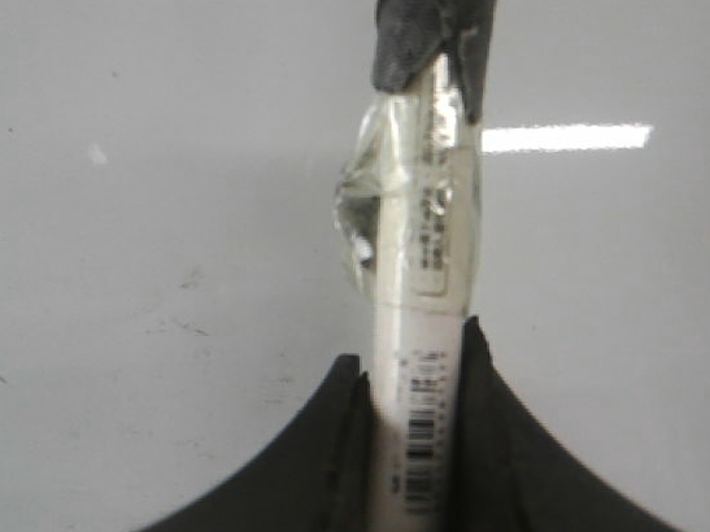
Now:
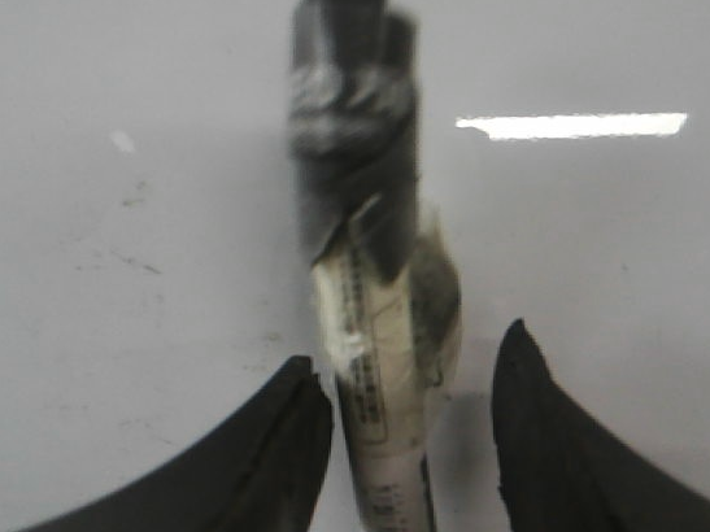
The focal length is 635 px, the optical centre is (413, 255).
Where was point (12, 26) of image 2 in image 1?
[100, 162]
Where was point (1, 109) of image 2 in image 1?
[91, 220]
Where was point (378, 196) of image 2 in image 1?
moved
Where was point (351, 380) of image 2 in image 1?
moved
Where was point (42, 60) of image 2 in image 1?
[121, 185]
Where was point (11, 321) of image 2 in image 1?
[94, 369]
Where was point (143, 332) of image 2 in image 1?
[191, 375]
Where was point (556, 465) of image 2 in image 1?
on the gripper
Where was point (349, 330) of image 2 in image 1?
moved
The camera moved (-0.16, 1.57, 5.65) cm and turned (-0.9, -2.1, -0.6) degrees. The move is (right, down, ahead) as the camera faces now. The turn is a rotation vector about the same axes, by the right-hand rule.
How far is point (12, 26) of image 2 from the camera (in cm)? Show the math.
Same point in image 1: (100, 162)
Lens distortion: small
Corrected for the turn = (100, 162) rotated by (0.9, 2.1, 0.6) degrees = (129, 150)
Parallax in y = 150 − 26 = 124 px
Pixels from centre = 150 − 255 = -105 px
Depth = (focal length × move down − pixels from centre × move ahead) ÷ parallax = (635 × 1.57 − (-105) × 5.65) ÷ 124 = (996.95 − (-593.25)) ÷ 124 = 1590.2 ÷ 124 = 12.8 cm
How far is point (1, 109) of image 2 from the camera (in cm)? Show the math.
Same point in image 1: (91, 220)
Lens distortion: small
Corrected for the turn = (91, 220) rotated by (0.9, 2.1, 0.6) degrees = (120, 207)
Parallax in x = 120 − 1 = 119 px
Pixels from centre = 120 − 413 = -293 px
Depth = (focal length × move right − pixels from centre × move ahead) ÷ parallax = (635 × (-0.16) − (-293) × 5.65) ÷ 119 = (-101.6 − (-1655.45)) ÷ 119 = 1553.85 ÷ 119 = 13.1 cm
